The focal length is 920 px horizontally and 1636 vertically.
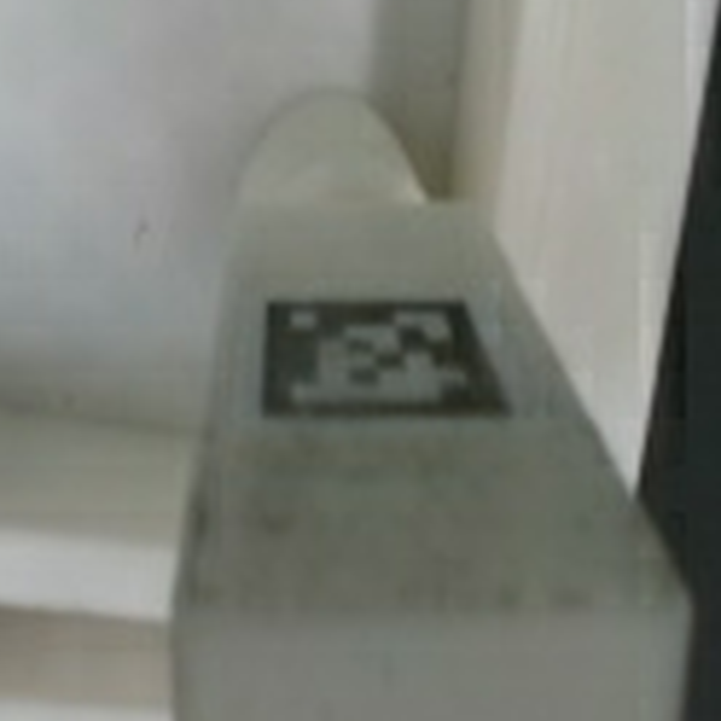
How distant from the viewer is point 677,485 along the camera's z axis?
6.94 inches

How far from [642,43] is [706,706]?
92 mm

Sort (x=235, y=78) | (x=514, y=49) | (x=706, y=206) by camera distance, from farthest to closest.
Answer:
(x=706, y=206), (x=235, y=78), (x=514, y=49)

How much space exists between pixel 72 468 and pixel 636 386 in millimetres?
86

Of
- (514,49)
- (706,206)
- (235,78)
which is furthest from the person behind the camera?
(706,206)

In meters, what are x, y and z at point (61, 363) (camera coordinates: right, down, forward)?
(-0.049, 0.000, 0.150)

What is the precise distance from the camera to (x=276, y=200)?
0.127m

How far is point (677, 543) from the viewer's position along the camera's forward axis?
0.179 meters

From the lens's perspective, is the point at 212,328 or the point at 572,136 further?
the point at 212,328

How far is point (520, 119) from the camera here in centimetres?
12.7

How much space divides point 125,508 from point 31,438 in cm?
2.0

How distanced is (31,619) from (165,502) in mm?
22

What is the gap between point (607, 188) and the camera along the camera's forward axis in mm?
131

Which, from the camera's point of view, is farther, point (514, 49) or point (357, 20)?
point (357, 20)

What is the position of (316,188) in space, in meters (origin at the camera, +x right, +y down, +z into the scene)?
(-0.006, -0.013, 0.123)

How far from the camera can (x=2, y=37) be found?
13.9cm

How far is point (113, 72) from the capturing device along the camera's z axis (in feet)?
0.469

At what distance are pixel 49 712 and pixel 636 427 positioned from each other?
9.0 centimetres

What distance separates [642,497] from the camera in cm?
17.6

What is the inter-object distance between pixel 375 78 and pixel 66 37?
4.8 centimetres

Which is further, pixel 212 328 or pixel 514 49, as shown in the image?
pixel 212 328

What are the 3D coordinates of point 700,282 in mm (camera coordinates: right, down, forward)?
(61, -8, 169)

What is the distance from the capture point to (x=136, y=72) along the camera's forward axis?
0.143 meters
